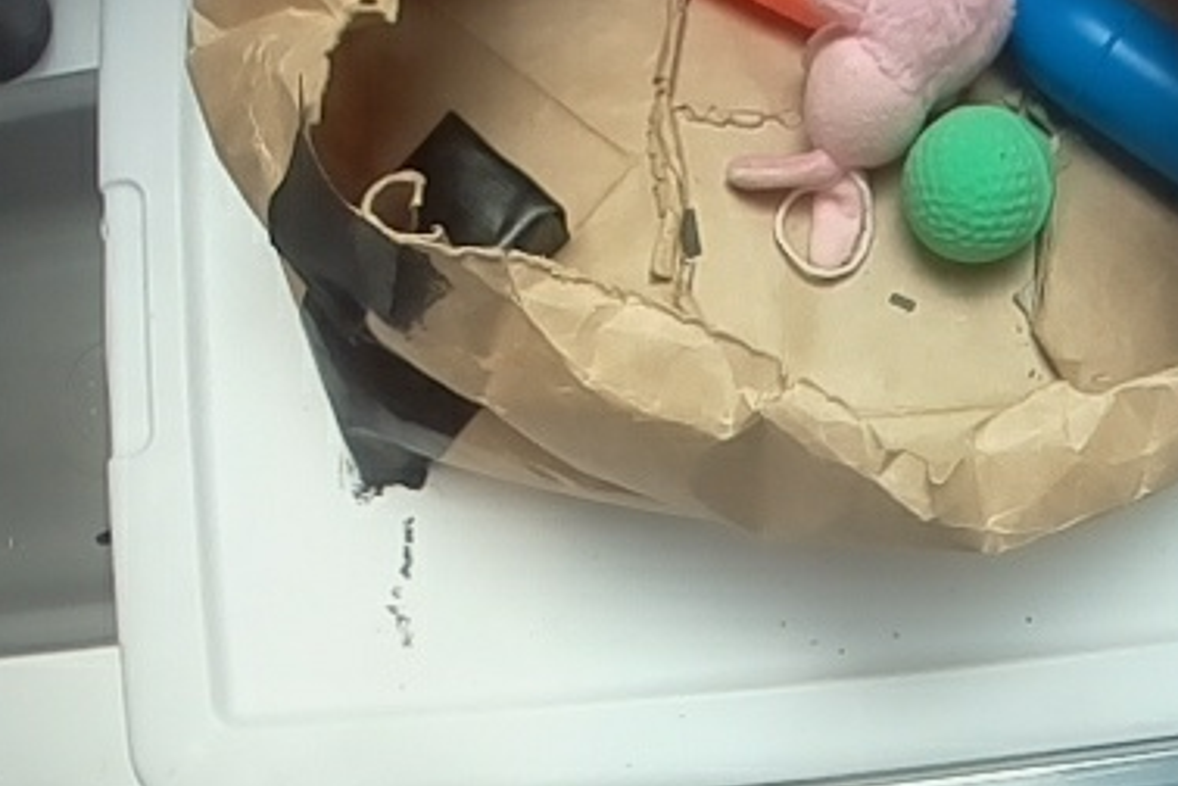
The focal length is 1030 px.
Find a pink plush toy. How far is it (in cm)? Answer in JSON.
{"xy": [917, 23], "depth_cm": 26.4}
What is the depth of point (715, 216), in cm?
30.5
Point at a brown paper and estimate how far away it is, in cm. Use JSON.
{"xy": [531, 38], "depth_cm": 30.8}
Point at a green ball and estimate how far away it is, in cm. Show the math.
Position in the image: (980, 163)
Edges: (976, 107), (976, 260)
Size in the image = 260 - 107 = 153 px
True size ≈ 3.9 cm
Depth = focal length · true size / size in the image = 1030 · 3.9 / 153 = 26.3 cm
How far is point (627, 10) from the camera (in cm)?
30.9
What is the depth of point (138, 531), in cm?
29.9
